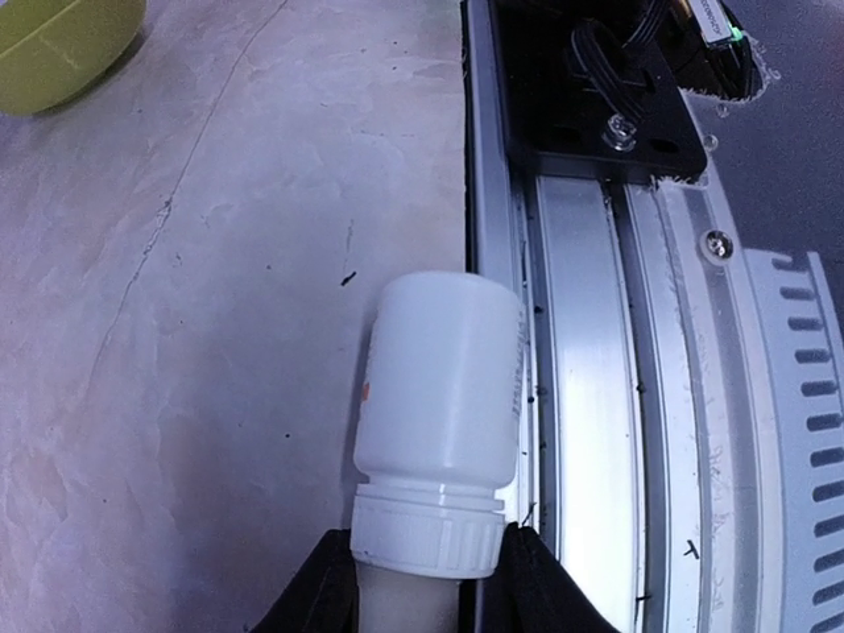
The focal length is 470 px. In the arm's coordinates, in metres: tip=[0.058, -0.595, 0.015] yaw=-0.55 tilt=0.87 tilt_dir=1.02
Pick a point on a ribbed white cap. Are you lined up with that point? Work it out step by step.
Ribbed white cap: pixel (420, 540)
Spot straight below the gripper: (429, 547)
Gap right in the image: about -0.002 m
Gap up in the image: about 0.003 m
Image right, in the arm's axes = (cos(yaw), sin(yaw)) = (cos(-0.55), sin(-0.55)) = (0.853, -0.523)
Image up, in the arm's axes = (-sin(yaw), cos(yaw)) = (0.523, 0.853)
Move = gap right * image right + gap up * image up = -0.002 * (0.853, -0.523) + 0.003 * (0.523, 0.853) = (0.000, 0.004) m
Goal = tip + move = (0.058, -0.595) + (0.000, 0.004) = (0.058, -0.591) m
Length of the move = sqrt(0.000^2 + 0.004^2) = 0.004 m
Lined up (within 0.02 m)? 0.004 < 0.02, so yes
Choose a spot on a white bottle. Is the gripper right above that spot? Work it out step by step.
White bottle: pixel (438, 429)
Spot straight below the gripper: (429, 547)
Gap right in the image: about 0.002 m
Gap up in the image: about 0.024 m
Image right, in the arm's axes = (cos(yaw), sin(yaw)) = (cos(-0.55), sin(-0.55)) = (0.853, -0.523)
Image up, in the arm's axes = (-sin(yaw), cos(yaw)) = (0.523, 0.853)
Move = gap right * image right + gap up * image up = 0.002 * (0.853, -0.523) + 0.024 * (0.523, 0.853) = (0.014, 0.019) m
Goal = tip + move = (0.058, -0.595) + (0.014, 0.019) = (0.072, -0.576) m
Length of the move = sqrt(0.014^2 + 0.019^2) = 0.024 m
Lined up (within 0.02 m)? 0.024 >= 0.02, so no
